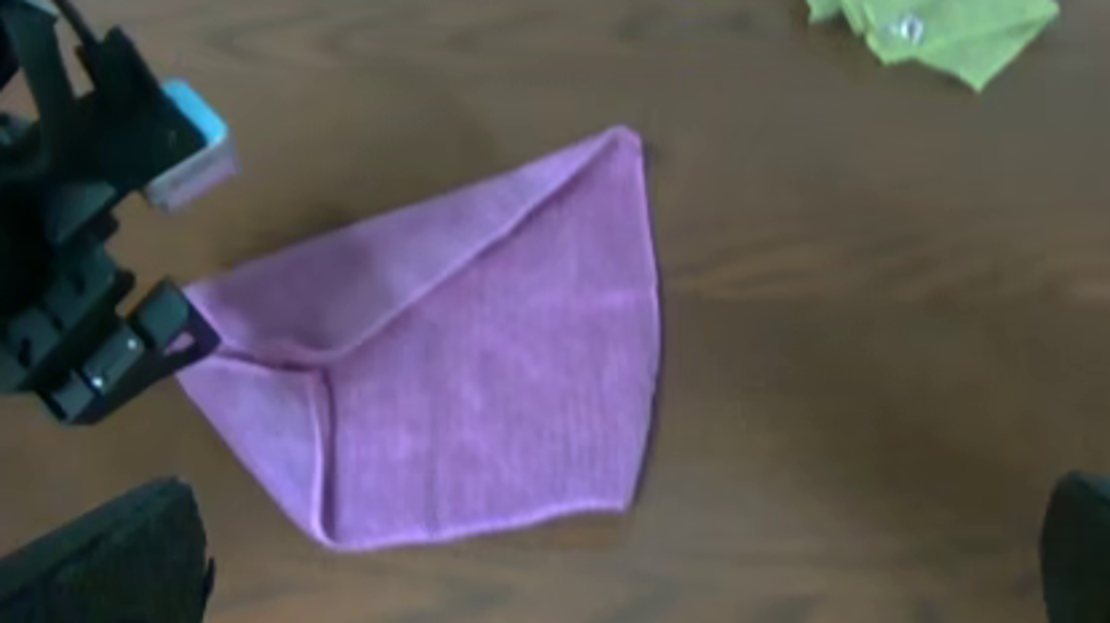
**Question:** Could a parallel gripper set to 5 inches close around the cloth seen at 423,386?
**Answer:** No.

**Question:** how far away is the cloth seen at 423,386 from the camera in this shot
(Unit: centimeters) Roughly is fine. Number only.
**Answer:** 51

